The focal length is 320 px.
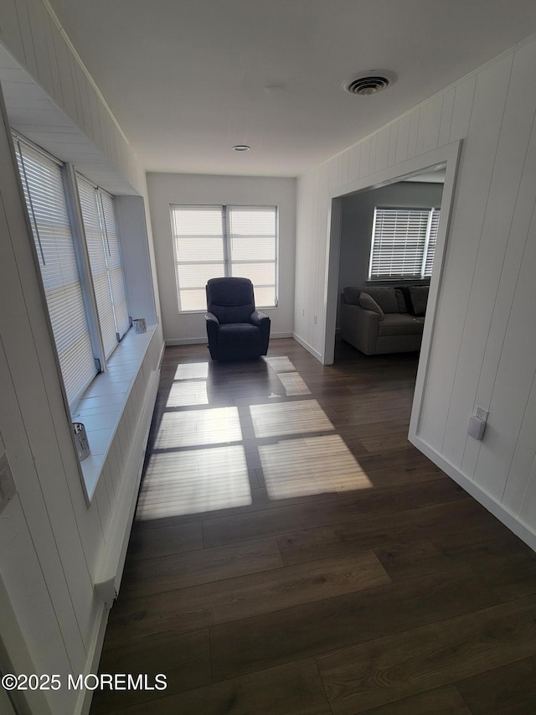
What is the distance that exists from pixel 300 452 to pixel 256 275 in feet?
11.4

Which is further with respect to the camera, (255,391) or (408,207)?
(408,207)

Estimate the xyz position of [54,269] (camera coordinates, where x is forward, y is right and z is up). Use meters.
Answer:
(1.81, -1.20, 0.49)

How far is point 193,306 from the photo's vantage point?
5.16 m

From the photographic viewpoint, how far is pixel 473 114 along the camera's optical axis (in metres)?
1.82

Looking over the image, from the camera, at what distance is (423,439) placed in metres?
2.49

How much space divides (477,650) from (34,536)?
167cm

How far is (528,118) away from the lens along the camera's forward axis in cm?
155

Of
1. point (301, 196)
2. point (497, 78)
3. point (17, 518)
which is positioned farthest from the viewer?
point (301, 196)

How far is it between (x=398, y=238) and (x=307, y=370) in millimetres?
3134

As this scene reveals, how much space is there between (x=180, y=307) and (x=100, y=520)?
13.0ft

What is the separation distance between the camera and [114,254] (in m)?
3.29

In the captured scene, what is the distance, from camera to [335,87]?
1.95 metres

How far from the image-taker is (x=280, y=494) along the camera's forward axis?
209cm

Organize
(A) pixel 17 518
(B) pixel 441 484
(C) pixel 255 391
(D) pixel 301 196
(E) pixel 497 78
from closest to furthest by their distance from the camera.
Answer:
1. (A) pixel 17 518
2. (E) pixel 497 78
3. (B) pixel 441 484
4. (C) pixel 255 391
5. (D) pixel 301 196

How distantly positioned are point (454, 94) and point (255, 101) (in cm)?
122

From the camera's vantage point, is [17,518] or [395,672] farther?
[395,672]

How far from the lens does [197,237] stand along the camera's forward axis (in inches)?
193

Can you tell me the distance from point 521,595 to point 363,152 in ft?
11.0

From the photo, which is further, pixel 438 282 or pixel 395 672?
pixel 438 282

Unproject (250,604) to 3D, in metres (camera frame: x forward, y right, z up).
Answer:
(1.45, -0.08, -1.11)

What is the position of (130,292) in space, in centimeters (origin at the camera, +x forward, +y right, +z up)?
(370, -158, 75)

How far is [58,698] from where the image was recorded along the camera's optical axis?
948 millimetres
